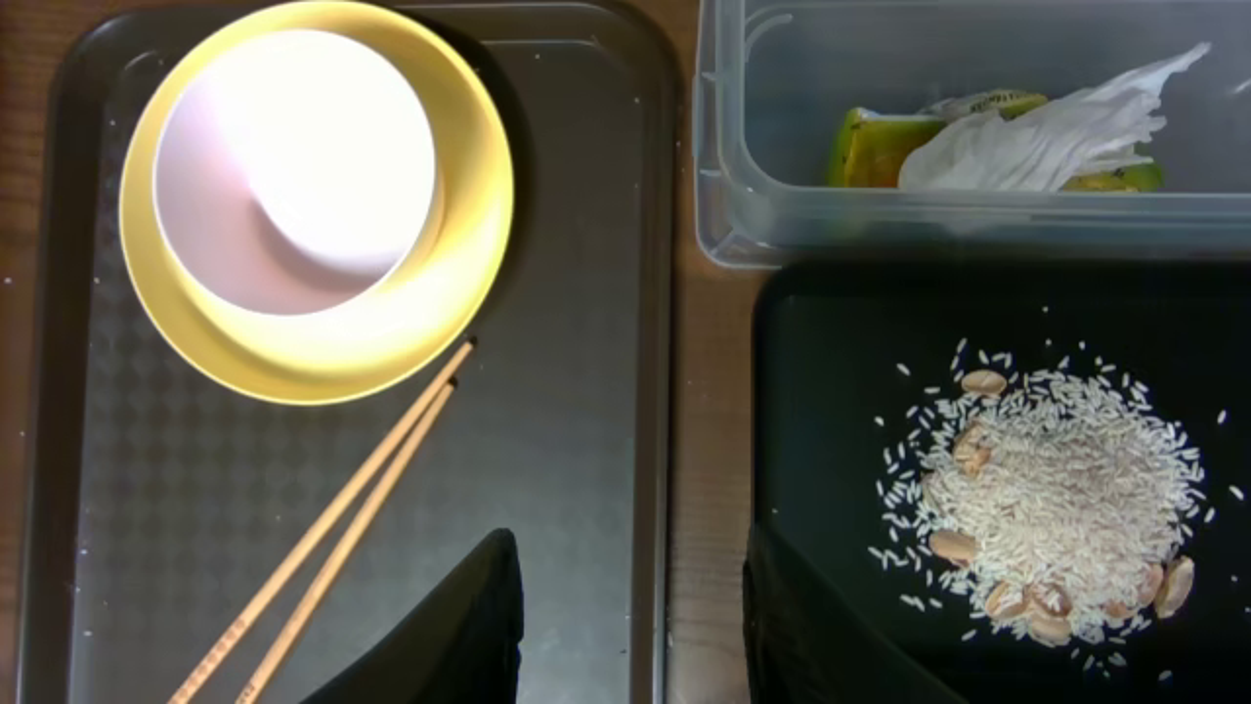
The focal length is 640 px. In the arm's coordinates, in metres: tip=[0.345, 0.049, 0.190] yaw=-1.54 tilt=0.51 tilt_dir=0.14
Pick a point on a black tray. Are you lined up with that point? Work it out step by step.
Black tray: pixel (821, 394)
Going straight down, the gripper lands at: (647, 461)
Offset right in the image ≈ 0.079 m
Offset up in the image ≈ 0.031 m
Image right, in the arm's axes = (cos(yaw), sin(yaw)) = (cos(-1.54), sin(-1.54)) = (0.031, -1.000)
Image up, in the arm's axes = (-sin(yaw), cos(yaw)) = (1.000, 0.031)
Move = offset right · image right + offset up · image up = 0.079 · (0.031, -1.000) + 0.031 · (1.000, 0.031) = (0.033, -0.078) m
Target = tip + move = (0.345, 0.049) + (0.033, -0.078) = (0.378, -0.029) m
Length of the move = √(0.033² + (-0.078)²) = 0.085 m
Lined up (within 0.02 m)? 0.085 ≥ 0.02, so no
